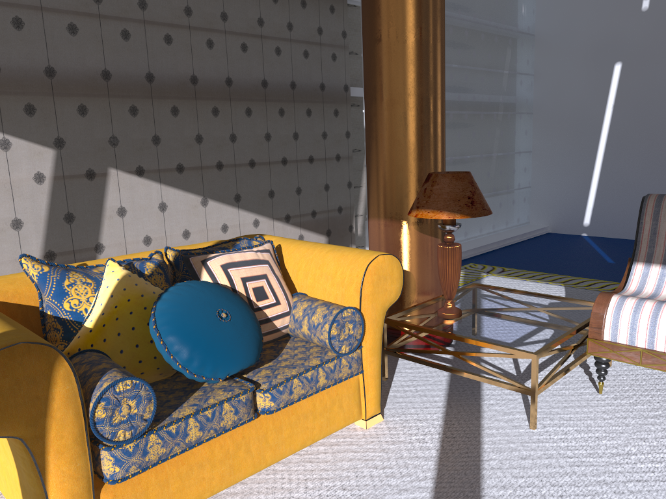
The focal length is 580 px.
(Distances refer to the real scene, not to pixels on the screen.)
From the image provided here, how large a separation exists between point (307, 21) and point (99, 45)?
1.88m

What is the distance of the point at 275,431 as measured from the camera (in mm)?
2314

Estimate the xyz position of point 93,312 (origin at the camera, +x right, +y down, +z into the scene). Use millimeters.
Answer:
(-949, 216, 2173)

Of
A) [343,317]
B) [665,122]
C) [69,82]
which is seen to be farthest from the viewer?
[665,122]

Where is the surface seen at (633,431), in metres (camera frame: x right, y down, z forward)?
(1.29, 0.79, 2.59)

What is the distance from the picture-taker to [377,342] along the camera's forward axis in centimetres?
267

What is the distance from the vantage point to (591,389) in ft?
9.94

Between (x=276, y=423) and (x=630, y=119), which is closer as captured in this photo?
(x=276, y=423)

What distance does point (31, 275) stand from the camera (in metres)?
2.20

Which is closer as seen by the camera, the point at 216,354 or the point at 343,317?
the point at 216,354

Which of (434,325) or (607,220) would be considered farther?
(434,325)

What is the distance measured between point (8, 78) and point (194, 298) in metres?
2.18

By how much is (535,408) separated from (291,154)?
3.15 metres

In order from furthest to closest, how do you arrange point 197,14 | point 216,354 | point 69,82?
point 197,14
point 69,82
point 216,354

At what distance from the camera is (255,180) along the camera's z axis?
15.6ft

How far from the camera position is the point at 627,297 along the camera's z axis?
9.49 feet

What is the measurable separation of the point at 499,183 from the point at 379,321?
5163mm

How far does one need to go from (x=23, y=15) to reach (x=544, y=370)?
3676 mm

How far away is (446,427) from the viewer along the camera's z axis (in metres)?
2.69

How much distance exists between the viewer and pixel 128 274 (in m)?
2.28

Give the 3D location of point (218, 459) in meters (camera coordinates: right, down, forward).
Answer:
(-0.47, 0.75, 2.13)

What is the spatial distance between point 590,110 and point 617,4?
1.23m

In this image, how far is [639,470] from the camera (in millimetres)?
2299
